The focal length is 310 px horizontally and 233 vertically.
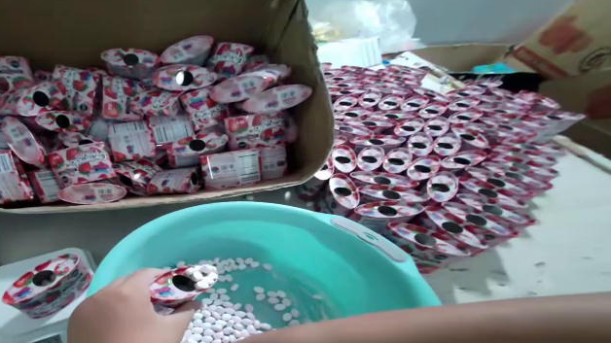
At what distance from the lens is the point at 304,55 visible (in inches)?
19.94

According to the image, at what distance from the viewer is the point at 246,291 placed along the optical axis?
35.6 cm

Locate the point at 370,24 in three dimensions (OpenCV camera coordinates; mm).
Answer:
(128, -482, 1106)

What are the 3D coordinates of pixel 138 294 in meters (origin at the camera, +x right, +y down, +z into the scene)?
(-0.110, 0.113, 0.181)

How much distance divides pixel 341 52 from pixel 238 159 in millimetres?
705

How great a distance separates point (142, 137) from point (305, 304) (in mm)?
386

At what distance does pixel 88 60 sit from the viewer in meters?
0.475

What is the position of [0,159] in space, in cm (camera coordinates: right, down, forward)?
(-37.7, -4.3, 31.1)

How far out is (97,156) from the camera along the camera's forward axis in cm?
38.3

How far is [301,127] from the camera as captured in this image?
54.5 cm

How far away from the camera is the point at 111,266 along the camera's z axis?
243mm

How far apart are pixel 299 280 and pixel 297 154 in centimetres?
27.1

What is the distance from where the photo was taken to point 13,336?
0.646 feet

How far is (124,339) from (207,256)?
0.232 metres

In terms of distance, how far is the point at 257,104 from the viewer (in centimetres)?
47.8

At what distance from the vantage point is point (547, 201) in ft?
2.299

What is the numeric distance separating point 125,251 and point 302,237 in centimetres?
20.3
